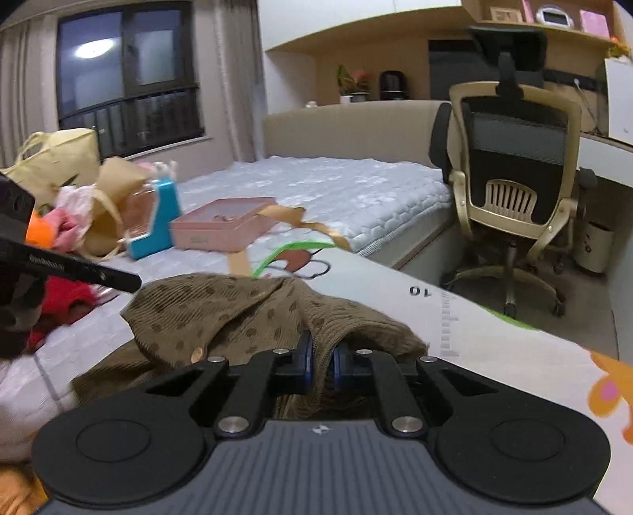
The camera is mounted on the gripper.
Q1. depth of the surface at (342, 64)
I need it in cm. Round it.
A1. About 187cm.

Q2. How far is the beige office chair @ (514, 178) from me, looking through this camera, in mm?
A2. About 807mm.

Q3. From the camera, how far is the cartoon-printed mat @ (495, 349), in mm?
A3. About 269mm.

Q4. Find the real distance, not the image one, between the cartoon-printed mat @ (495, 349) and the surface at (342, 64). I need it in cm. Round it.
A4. About 230cm.

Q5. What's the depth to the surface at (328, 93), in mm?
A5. About 2071mm.

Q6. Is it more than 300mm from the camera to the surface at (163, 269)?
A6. Yes.

